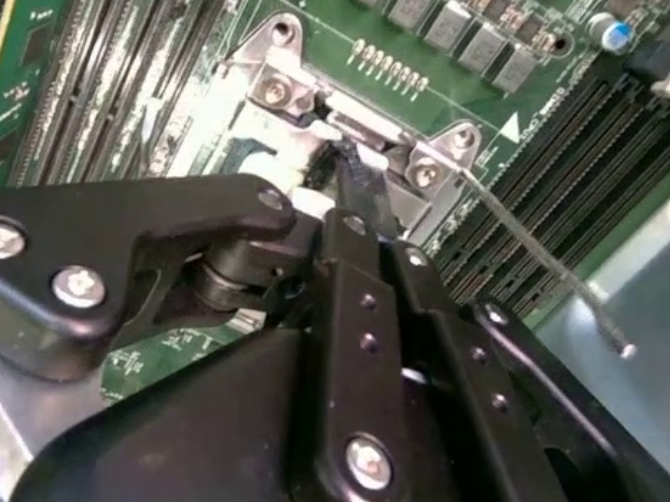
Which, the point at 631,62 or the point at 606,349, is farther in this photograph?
the point at 606,349

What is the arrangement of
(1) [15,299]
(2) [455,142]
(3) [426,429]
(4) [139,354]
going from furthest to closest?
(4) [139,354], (2) [455,142], (3) [426,429], (1) [15,299]

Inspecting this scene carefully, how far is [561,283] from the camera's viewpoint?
7.23 inches

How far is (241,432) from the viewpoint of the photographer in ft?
0.231

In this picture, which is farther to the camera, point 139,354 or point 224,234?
point 139,354

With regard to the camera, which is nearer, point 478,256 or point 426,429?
point 426,429

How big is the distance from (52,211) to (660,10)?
0.145m

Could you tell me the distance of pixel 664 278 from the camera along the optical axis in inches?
6.51

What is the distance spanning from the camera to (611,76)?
13.6 centimetres

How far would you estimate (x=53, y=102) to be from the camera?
0.143 meters

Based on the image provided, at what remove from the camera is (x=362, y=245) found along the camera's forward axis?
12.0cm

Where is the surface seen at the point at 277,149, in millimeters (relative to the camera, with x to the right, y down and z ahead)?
(-15, -27, 150)

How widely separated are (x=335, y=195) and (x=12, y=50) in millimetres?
82

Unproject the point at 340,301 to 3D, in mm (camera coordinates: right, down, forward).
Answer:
(1, 8, 93)

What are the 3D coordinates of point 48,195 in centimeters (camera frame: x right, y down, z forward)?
(-4.3, -0.8, 8.3)

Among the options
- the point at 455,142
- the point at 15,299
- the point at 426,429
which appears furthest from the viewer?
the point at 455,142

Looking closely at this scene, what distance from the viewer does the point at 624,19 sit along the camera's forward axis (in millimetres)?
140

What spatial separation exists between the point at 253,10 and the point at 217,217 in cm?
6.2

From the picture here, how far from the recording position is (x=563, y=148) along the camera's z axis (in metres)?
0.158

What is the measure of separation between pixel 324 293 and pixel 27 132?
103 millimetres

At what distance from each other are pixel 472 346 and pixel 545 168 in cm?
8.0

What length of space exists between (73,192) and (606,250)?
6.06 inches

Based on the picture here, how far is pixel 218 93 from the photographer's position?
0.146m
